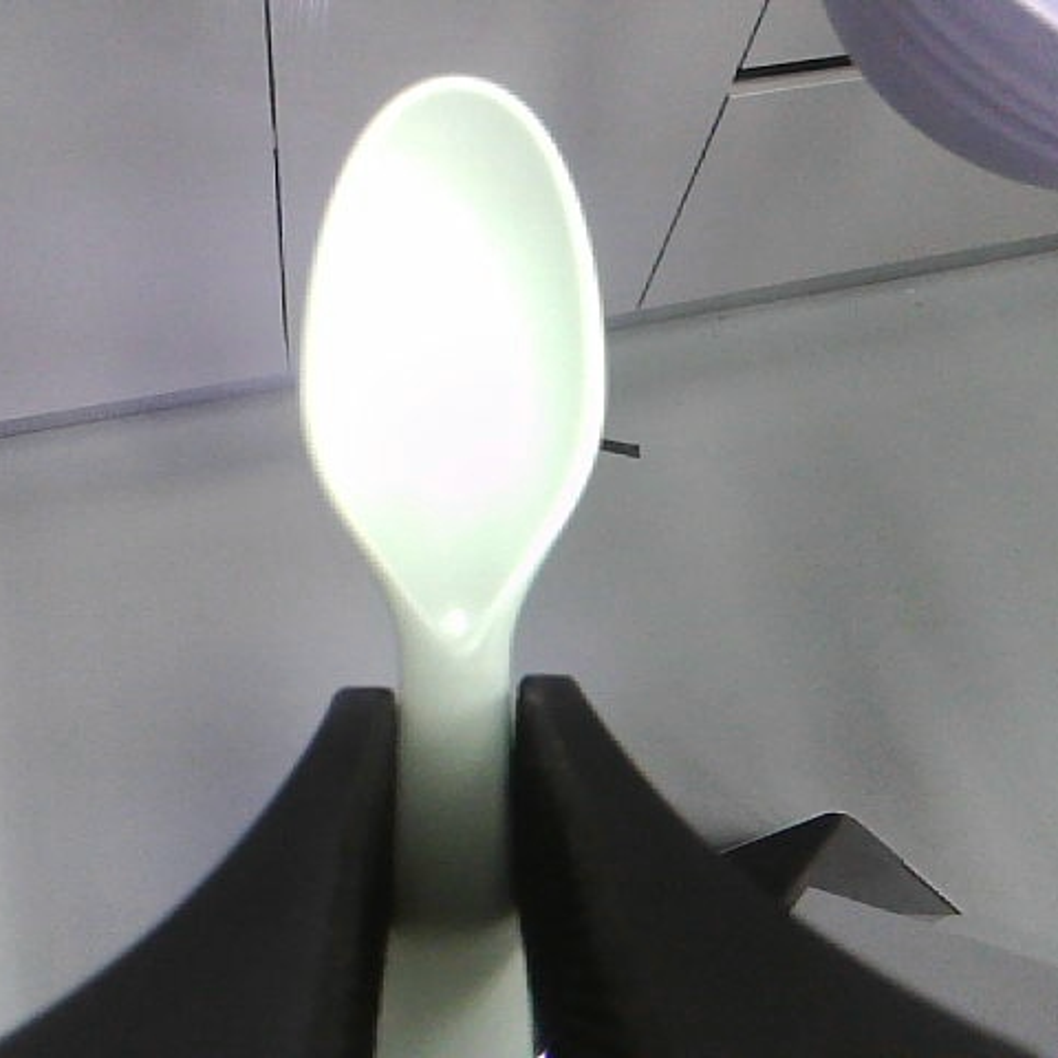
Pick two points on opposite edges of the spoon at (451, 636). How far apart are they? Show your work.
True size ≈ 9.6 cm
Edge pixels: (451, 78), (451, 1003)
Size in pixels = 1003 − 78 = 925 px
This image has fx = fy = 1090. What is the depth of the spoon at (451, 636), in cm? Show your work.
Distance from the camera = focal length × true size ÷ size in pixels = 1090 × 9.6 ÷ 925 = 11.3 cm
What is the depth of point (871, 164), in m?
1.18
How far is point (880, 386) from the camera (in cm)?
140.6
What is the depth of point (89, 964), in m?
1.00
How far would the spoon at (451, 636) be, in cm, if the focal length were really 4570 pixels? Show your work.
Distance from the camera = focal length × true size ÷ size in pixels = 4570 × 9.6 ÷ 925 = 47.4 cm
